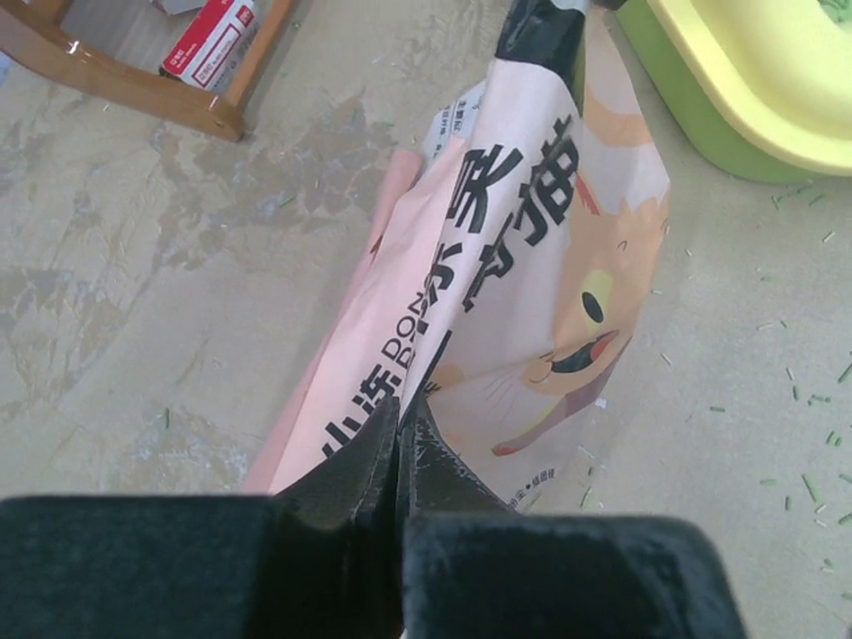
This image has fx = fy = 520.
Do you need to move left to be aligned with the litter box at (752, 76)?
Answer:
No.
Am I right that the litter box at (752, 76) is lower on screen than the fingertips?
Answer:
No.
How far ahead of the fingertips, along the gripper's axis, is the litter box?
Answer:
143 mm.
